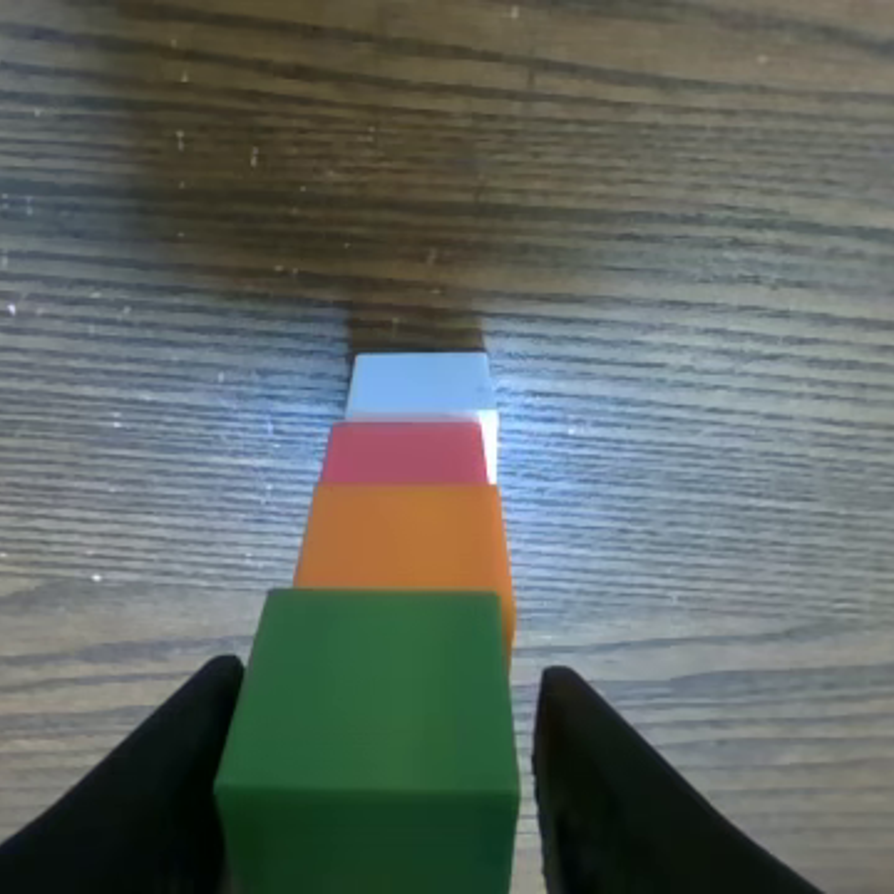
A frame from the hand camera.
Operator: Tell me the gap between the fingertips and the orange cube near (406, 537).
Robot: 2.1 cm
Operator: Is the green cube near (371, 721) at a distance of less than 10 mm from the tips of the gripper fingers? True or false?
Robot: false
